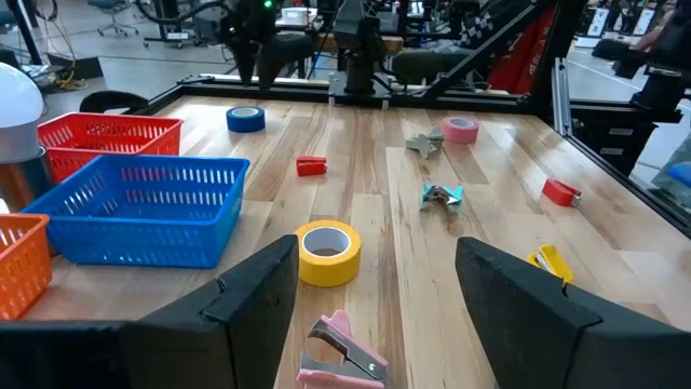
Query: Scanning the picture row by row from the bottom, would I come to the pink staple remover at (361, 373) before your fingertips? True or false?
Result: true
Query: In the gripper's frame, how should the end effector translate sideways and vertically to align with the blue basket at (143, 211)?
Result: left: 229 millimeters and down: 84 millimeters
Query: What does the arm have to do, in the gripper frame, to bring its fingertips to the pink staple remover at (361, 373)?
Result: left: 2 millimeters, down: 123 millimeters and forward: 72 millimeters
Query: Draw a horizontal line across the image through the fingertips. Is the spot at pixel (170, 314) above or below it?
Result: below
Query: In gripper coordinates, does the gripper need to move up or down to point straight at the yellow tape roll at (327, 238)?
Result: down
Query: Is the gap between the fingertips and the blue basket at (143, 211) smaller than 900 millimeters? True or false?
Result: true
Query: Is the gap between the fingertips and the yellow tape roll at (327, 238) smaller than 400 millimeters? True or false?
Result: true
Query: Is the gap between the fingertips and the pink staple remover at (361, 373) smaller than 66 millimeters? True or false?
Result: false
